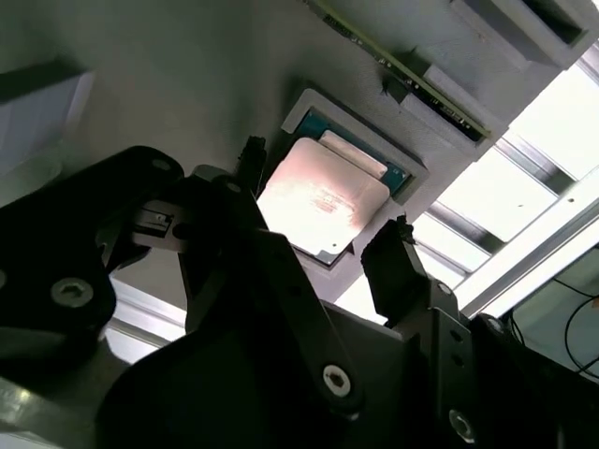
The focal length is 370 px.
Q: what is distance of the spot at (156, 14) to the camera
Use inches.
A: 4.9 inches
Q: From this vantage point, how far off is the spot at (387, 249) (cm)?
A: 13.9 centimetres
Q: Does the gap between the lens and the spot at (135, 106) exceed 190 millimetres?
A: no
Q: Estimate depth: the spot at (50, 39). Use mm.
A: 130 millimetres
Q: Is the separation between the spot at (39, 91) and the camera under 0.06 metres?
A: no
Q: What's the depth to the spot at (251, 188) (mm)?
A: 118 millimetres
